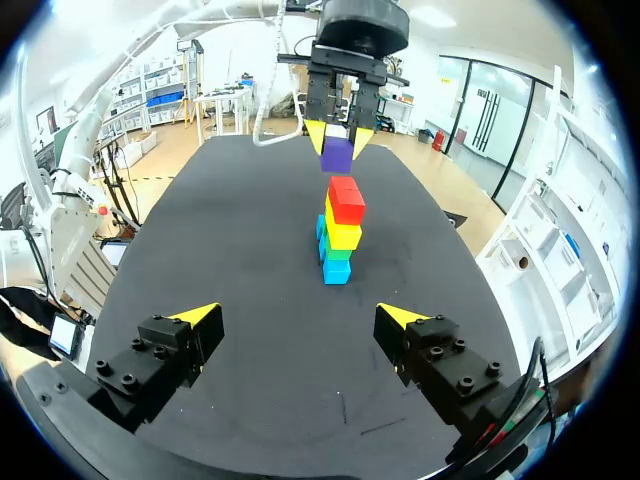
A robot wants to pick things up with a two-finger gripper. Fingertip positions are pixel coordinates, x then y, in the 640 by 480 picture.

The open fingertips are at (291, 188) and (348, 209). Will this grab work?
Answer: No

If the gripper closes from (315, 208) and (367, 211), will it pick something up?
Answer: Yes

